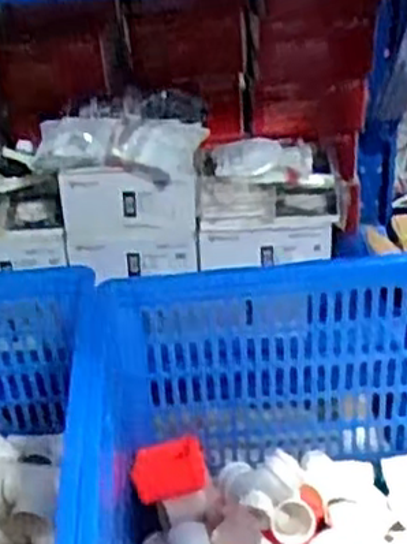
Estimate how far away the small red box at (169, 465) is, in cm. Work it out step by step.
Opposite edges: (131, 480), (205, 460)
Physical span ≈ 10.5 cm
Span in the image = √((205 − 131)² + (480 − 460)²) = 77 px
Focal length ≈ 880 px
Depth = focal length × physical span ÷ span in the image = 880 × 10.5 ÷ 77 = 120.0 cm
